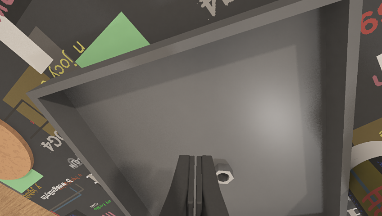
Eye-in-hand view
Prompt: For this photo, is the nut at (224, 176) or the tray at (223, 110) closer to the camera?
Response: The tray.

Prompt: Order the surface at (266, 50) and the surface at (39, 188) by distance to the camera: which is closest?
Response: The surface at (266, 50).

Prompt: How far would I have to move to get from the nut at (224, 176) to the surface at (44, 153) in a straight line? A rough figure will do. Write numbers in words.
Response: Seventeen centimetres.

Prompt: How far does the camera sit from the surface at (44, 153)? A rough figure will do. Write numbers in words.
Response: Nineteen centimetres.

